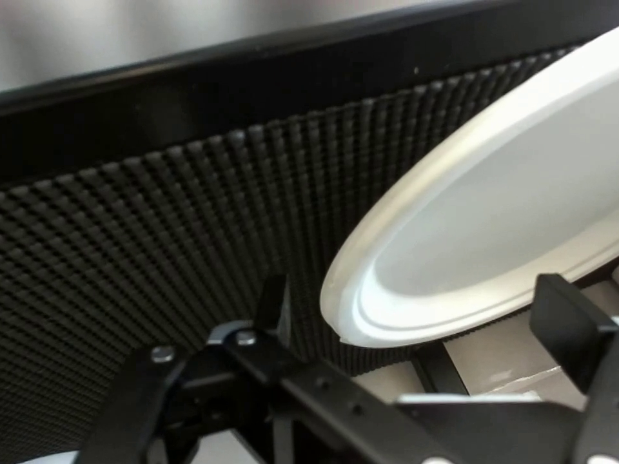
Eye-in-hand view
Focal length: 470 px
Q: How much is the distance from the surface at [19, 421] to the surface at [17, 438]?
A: roughly 2.4 centimeters
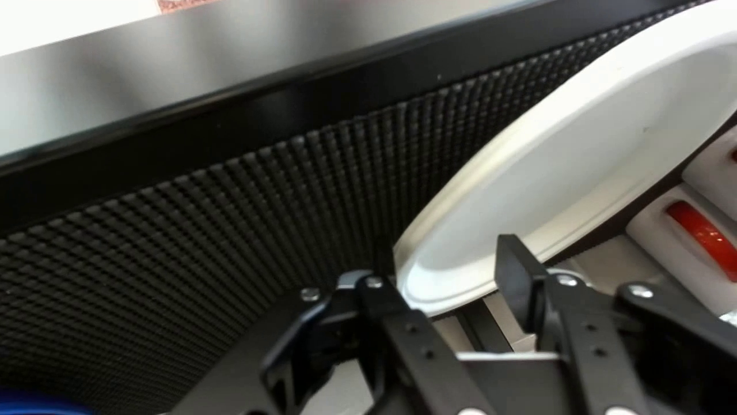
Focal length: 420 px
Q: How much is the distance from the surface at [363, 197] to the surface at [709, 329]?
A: roughly 12.2 centimeters
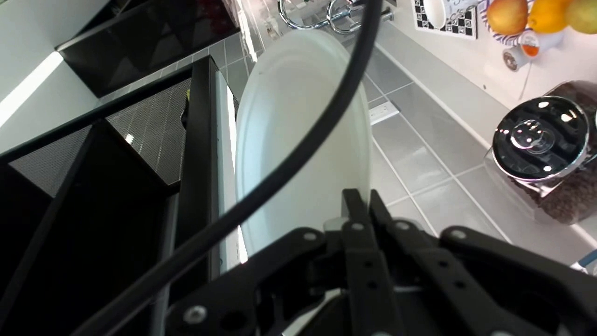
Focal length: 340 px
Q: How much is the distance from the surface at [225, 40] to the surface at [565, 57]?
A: roughly 194.6 centimeters
